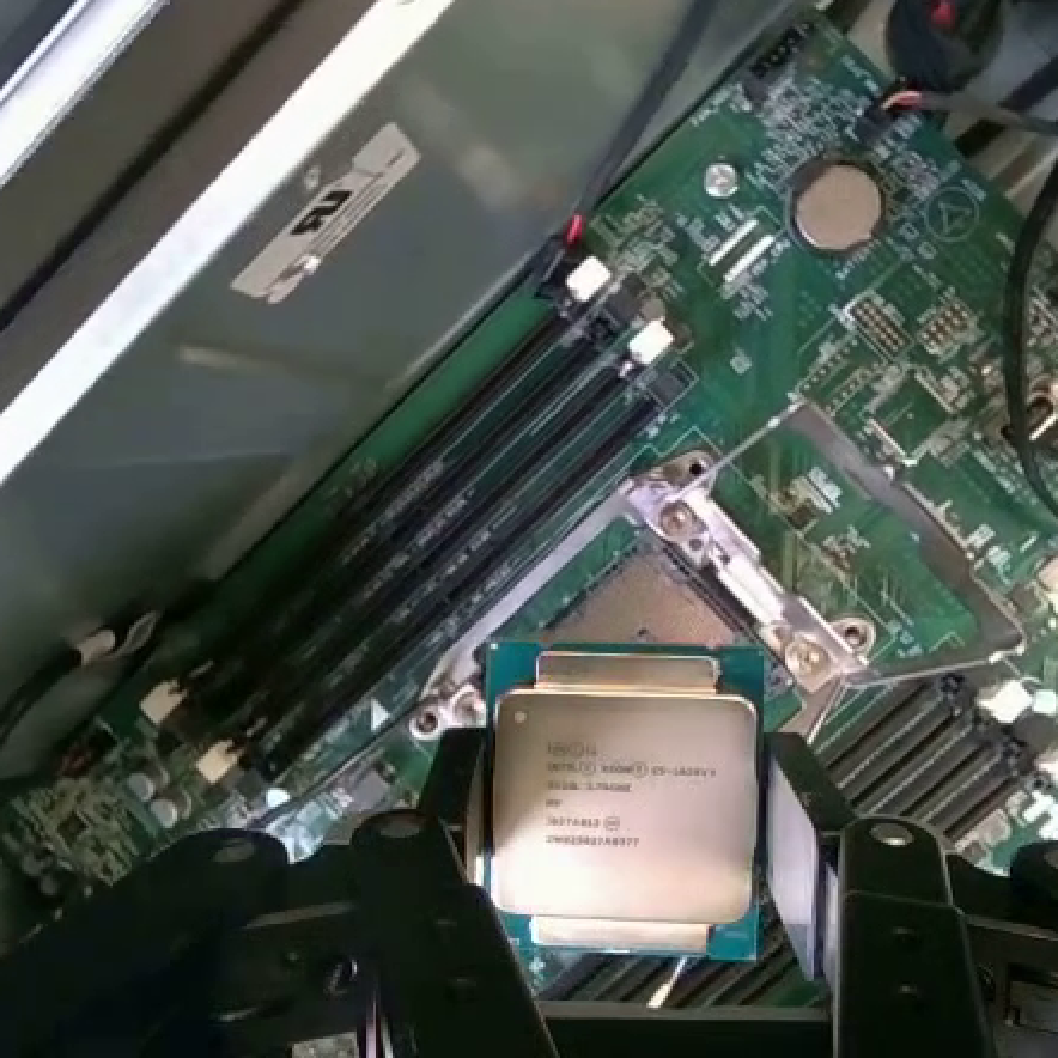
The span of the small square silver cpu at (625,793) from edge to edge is 38 mm.
